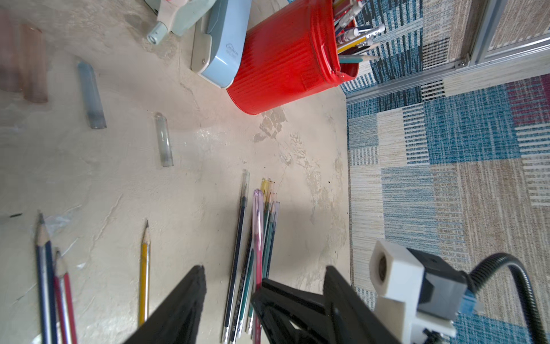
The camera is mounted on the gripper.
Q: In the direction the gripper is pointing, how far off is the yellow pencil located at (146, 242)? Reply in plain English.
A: The yellow pencil located at (146, 242) lies ahead of the gripper tips, along the gripper axis, by 2.4 inches.
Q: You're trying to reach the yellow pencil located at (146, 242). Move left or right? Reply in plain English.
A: With respect to the fingers, the yellow pencil located at (146, 242) is located on the left.
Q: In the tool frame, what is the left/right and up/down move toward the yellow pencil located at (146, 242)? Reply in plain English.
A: To line the gripper up with the yellow pencil located at (146, 242) in its own frame, it should move 4.2 inches to the left and 1.8 inches down.
